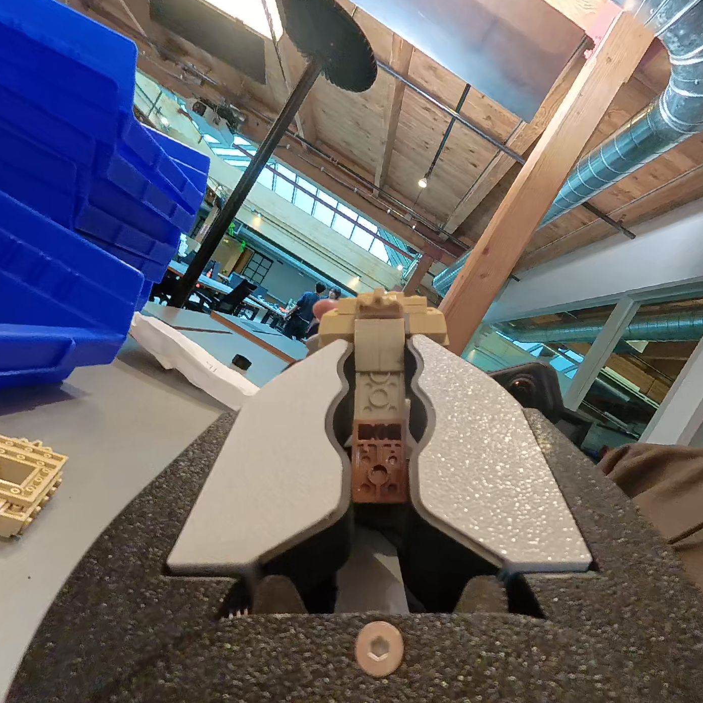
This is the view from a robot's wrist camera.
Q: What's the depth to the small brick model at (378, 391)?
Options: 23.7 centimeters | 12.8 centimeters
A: 12.8 centimeters
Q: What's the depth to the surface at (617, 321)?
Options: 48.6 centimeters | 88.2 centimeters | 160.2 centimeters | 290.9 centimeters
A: 290.9 centimeters
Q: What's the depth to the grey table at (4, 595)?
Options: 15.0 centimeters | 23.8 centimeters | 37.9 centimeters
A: 15.0 centimeters
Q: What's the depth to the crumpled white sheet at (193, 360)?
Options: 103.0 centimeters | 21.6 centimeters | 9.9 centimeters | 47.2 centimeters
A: 47.2 centimeters
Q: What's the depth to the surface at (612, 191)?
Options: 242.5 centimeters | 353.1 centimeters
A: 353.1 centimeters
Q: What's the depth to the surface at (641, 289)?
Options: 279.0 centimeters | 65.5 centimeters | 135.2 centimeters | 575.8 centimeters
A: 279.0 centimeters
